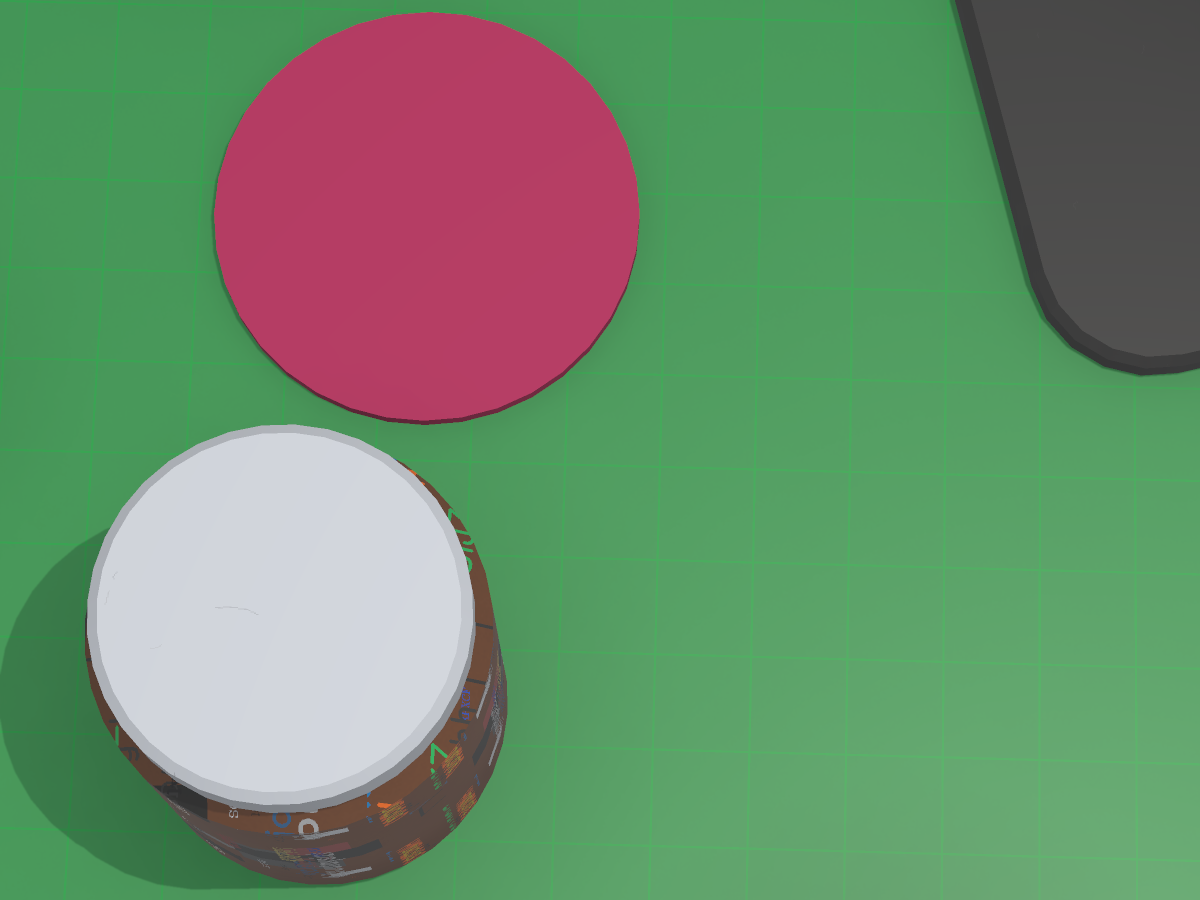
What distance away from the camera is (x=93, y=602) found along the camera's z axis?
65.0 centimetres

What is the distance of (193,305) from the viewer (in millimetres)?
775

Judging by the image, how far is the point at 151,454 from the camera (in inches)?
30.21

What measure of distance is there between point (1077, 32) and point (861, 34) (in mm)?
46

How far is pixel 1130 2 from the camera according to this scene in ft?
2.55

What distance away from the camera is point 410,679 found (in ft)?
2.12

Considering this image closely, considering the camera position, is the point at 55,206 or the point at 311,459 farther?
the point at 55,206

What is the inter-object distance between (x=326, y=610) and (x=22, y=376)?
15.0 centimetres

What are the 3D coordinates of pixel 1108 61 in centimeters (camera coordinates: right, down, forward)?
(10.8, -8.3, 77.5)

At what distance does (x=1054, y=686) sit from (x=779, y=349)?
9.1cm

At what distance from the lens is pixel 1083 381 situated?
2.525ft

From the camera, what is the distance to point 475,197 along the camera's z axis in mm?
775

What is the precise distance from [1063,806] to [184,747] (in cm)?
20.0

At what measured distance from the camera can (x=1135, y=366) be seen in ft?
2.50

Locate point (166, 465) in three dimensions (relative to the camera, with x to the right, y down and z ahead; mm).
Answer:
(-78, 3, 656)

